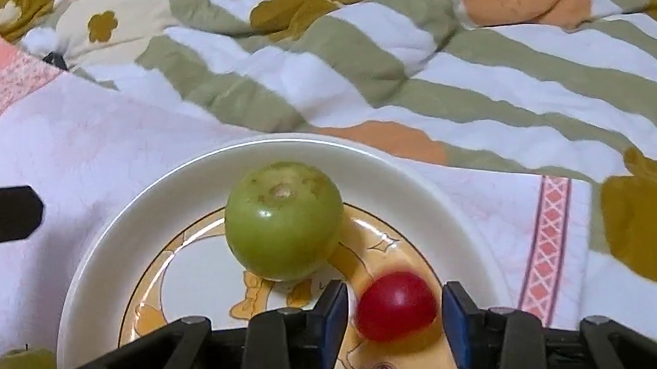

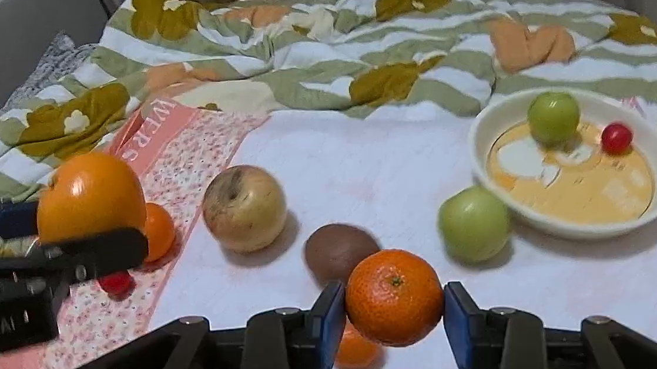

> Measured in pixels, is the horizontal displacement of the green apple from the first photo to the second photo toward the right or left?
Right.
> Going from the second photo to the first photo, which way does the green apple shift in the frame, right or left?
Left.
